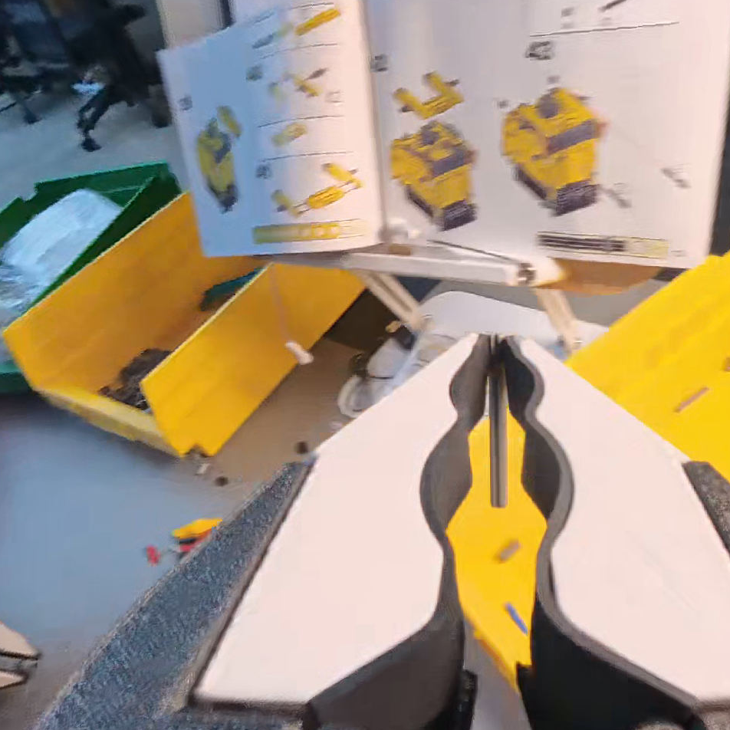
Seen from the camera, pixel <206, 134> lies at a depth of 18 inches.
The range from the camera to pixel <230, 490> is 21 inches.
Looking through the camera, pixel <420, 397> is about 4 inches away.
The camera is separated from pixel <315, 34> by 14 inches.
